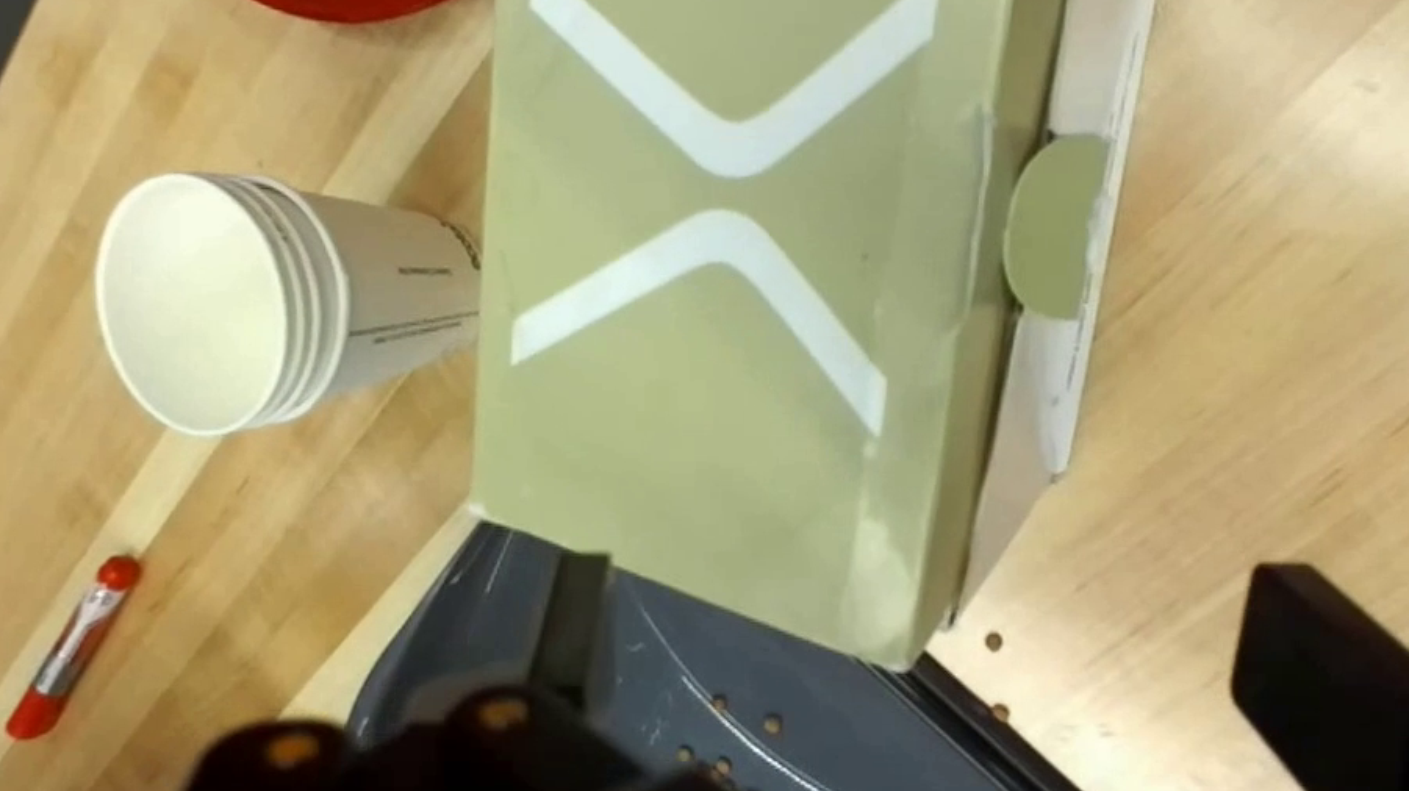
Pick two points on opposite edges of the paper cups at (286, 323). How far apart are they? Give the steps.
Actual size ≈ 7.2 cm
Edge pixels: (286, 186), (286, 421)
Size in pixels = 421 - 186 = 235 px
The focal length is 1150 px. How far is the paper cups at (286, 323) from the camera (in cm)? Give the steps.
Depth = focal length × actual size / size in pixels = 1150 × 7.2 / 235 = 35.2 cm
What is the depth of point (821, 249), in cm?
20.8
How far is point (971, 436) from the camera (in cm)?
21.3
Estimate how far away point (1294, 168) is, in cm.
31.6
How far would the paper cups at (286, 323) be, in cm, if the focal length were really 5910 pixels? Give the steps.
Depth = focal length × actual size / size in pixels = 5910 × 7.2 / 235 = 181.1 cm
